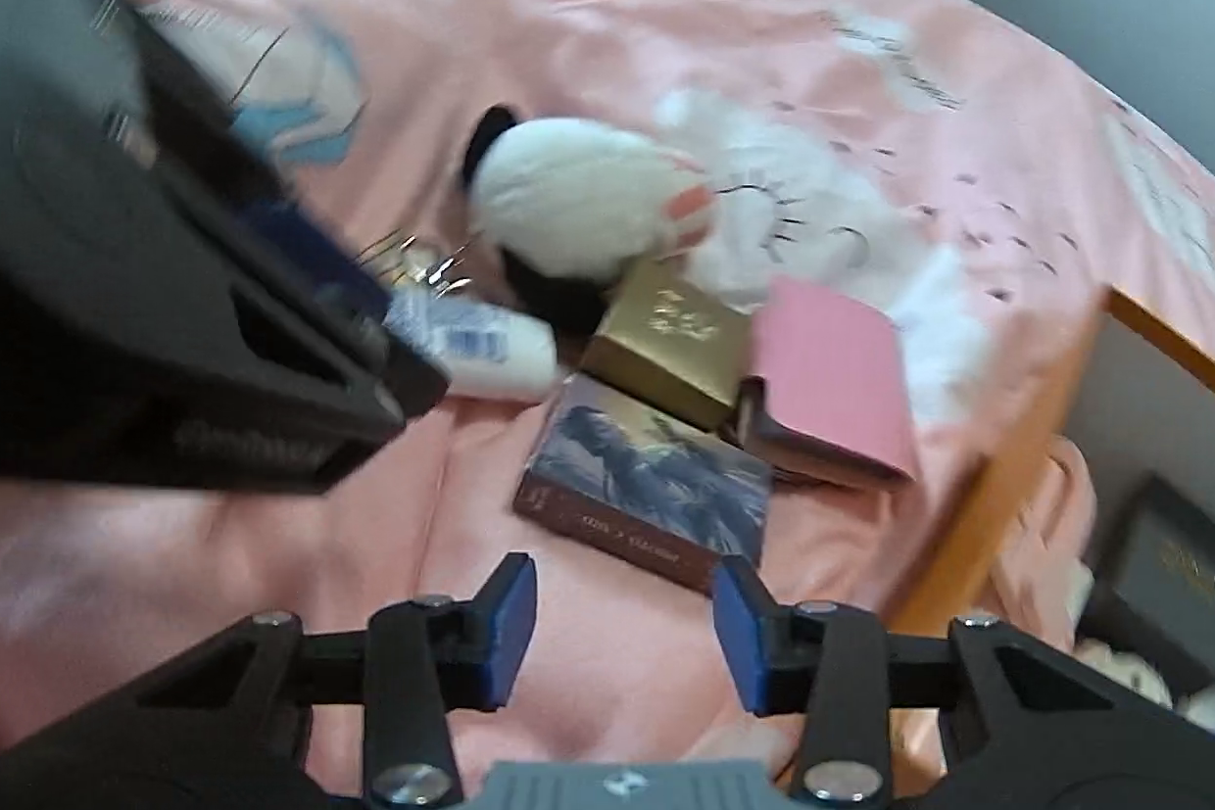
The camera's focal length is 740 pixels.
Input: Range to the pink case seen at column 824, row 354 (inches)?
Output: Approximately 12.8 inches.
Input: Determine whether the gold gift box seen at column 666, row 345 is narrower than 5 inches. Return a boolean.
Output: True
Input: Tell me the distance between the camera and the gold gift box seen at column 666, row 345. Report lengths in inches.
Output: The camera is 11.4 inches from the gold gift box seen at column 666, row 345.
